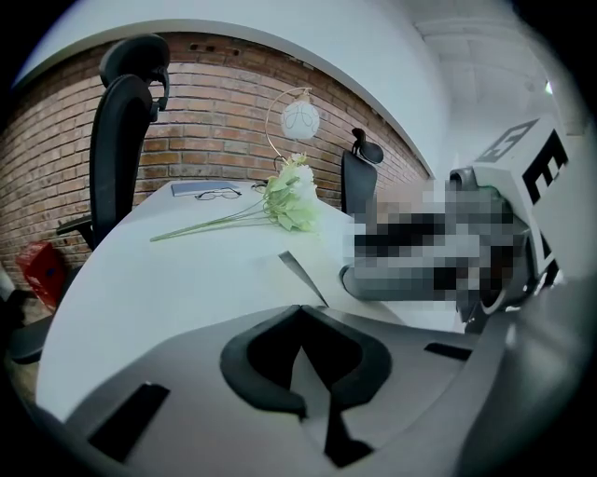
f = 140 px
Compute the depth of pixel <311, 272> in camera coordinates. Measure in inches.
around 6.8 inches
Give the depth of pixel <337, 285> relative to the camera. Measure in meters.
around 0.162 meters
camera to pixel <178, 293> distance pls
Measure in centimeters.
around 10.3 centimeters
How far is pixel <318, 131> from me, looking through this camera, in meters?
around 0.687 meters
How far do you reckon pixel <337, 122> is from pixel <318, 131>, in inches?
around 6.1 inches
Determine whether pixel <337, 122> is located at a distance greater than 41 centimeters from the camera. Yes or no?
yes
